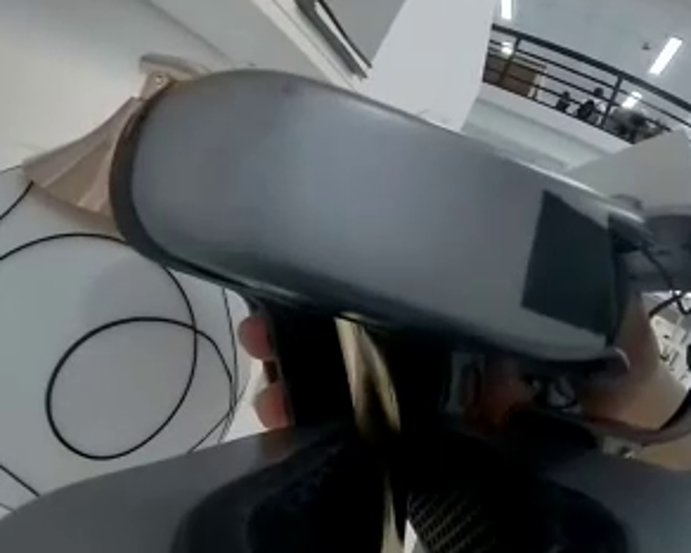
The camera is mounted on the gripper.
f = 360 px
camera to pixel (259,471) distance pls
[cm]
About 5.7 cm

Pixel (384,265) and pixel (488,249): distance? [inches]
About 0.8 in

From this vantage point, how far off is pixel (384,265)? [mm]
About 57 mm

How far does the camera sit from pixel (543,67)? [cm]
About 346.6 cm

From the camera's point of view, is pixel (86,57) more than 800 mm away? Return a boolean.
False

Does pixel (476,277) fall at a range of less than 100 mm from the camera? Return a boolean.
True

